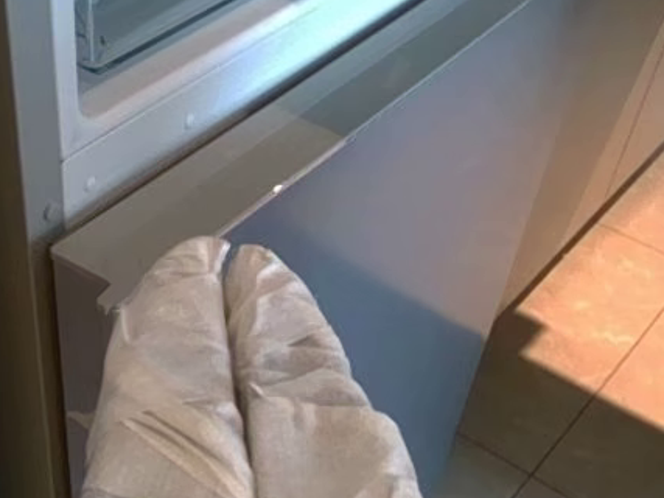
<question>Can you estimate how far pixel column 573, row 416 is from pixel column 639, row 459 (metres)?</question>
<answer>approx. 0.105 m</answer>
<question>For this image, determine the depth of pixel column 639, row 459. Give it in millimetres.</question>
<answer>approx. 1500 mm</answer>
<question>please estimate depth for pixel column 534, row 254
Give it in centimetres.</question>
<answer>approx. 152.5 cm</answer>
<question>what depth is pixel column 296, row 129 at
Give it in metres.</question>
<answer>approx. 0.612 m</answer>
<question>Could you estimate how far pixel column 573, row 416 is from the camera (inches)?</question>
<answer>approx. 60.7 in</answer>
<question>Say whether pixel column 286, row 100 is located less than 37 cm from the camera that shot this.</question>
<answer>no</answer>
